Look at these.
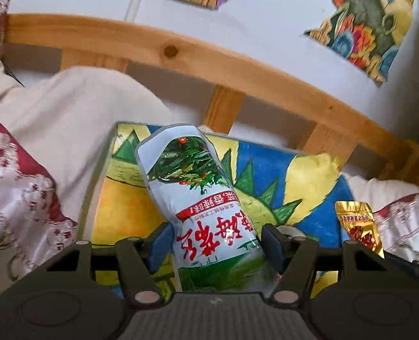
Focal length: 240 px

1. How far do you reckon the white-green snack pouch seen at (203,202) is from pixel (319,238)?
22.7 cm
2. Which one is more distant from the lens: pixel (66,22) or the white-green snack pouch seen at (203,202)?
pixel (66,22)
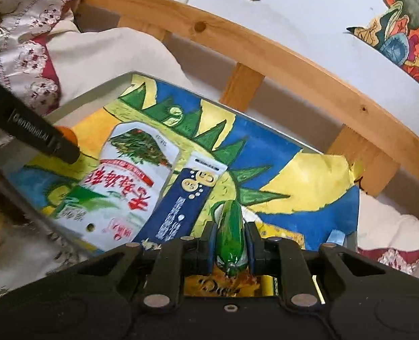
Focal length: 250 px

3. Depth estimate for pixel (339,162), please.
30.0 cm
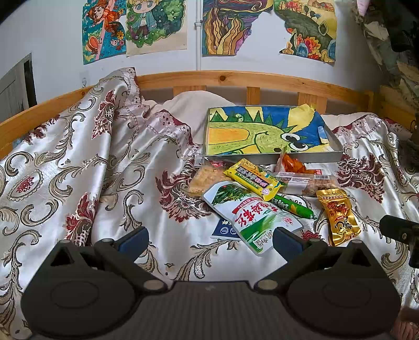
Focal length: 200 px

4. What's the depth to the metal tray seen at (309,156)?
40.9 cm
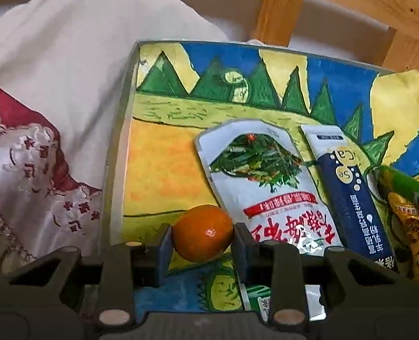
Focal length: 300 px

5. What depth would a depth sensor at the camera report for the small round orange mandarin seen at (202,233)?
13.7 cm
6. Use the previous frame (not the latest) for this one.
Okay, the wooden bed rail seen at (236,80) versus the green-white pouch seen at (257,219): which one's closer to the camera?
the green-white pouch
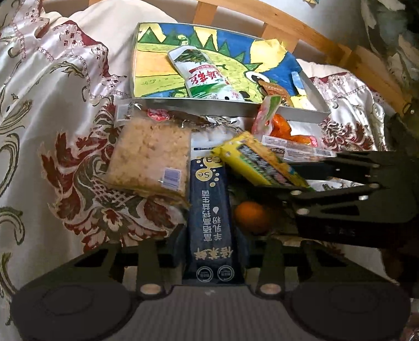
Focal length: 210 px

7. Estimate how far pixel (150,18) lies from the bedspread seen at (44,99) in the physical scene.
31.8 cm
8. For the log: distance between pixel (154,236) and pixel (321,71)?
57.2 cm
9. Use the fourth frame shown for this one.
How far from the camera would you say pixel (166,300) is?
16.9 cm
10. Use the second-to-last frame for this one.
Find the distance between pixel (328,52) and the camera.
34.7 cm
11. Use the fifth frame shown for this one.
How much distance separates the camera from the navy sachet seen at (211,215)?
15.4 cm
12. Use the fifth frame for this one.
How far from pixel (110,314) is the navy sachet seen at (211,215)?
11.6 cm
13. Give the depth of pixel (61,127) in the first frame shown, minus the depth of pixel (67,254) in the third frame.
17.3 cm
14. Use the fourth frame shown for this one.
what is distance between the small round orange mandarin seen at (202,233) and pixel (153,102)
15.4 cm
